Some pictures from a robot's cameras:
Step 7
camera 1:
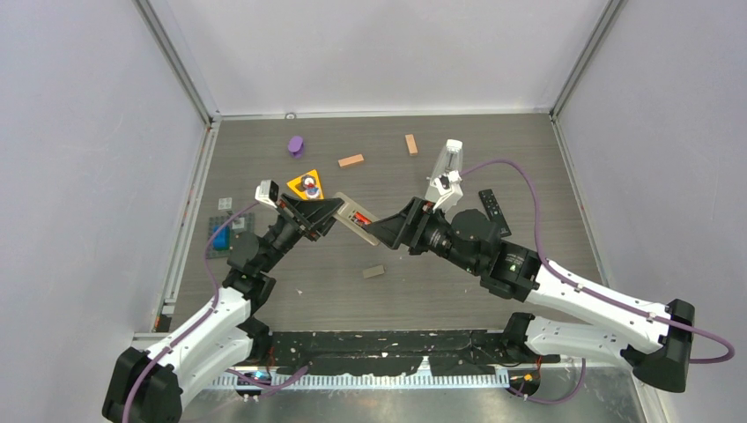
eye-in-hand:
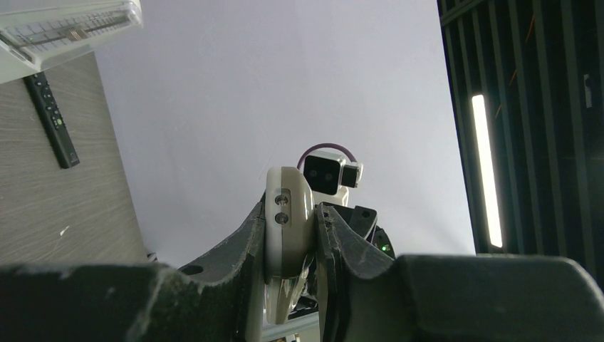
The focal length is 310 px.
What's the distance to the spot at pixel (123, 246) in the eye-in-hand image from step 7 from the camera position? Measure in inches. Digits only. 25.0
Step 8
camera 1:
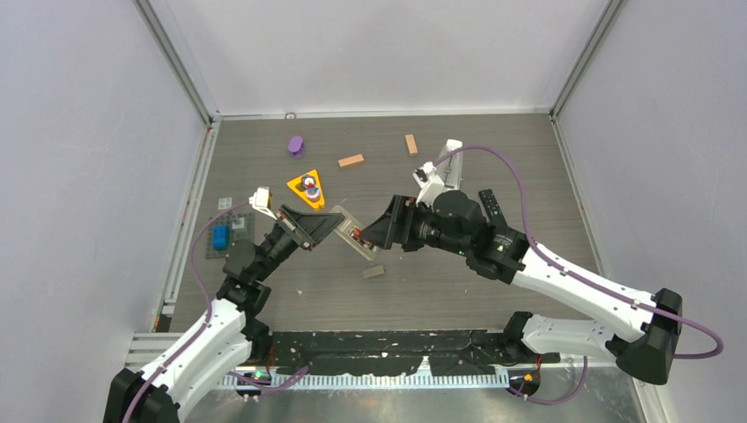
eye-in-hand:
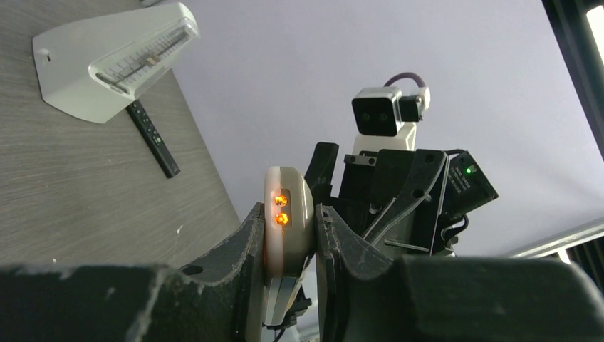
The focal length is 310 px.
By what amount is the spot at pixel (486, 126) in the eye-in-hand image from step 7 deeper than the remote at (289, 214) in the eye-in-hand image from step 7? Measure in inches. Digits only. 82.8
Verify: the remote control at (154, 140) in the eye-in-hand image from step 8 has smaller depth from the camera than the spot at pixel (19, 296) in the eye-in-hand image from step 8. No
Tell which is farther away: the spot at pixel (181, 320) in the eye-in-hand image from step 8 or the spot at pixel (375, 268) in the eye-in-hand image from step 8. spot at pixel (375, 268) in the eye-in-hand image from step 8
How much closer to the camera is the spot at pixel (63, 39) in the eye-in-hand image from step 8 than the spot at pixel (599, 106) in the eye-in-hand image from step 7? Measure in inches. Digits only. 51.9
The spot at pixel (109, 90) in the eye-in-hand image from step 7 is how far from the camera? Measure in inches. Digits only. 28.6
